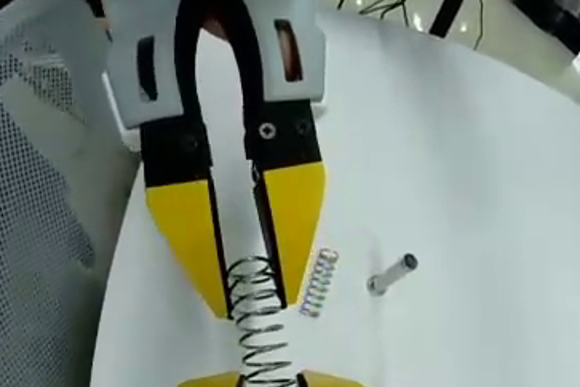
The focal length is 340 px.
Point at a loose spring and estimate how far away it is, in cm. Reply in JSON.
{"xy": [320, 282], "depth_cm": 25.0}
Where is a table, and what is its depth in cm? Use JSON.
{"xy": [502, 250], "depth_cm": 28.0}
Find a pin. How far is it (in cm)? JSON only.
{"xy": [392, 274], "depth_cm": 21.8}
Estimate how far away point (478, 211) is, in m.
0.296
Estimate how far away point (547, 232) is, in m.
0.298
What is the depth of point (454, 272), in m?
0.264
